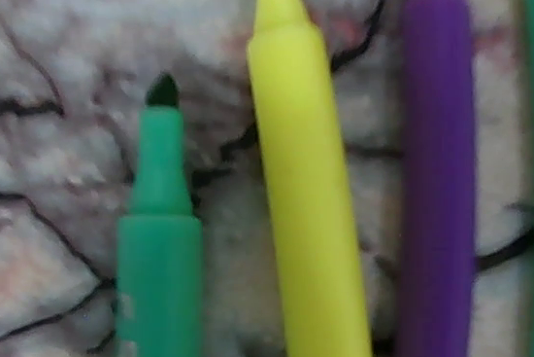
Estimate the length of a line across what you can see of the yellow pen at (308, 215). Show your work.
Real size ≈ 1.5 cm
Opposite edges: (271, 220), (353, 210)
Size in the image = √((353 − 271)² + (220 − 210)²) = 83 px
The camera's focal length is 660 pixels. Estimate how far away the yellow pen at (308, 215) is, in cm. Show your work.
Depth = focal length × real size ÷ size in the image = 660 × 1.5 ÷ 83 = 11.9 cm
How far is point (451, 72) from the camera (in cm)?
11.7
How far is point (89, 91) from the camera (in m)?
0.13
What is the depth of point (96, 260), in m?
0.12
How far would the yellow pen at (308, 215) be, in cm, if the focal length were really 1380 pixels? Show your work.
Depth = focal length × real size ÷ size in the image = 1380 × 1.5 ÷ 83 = 24.9 cm
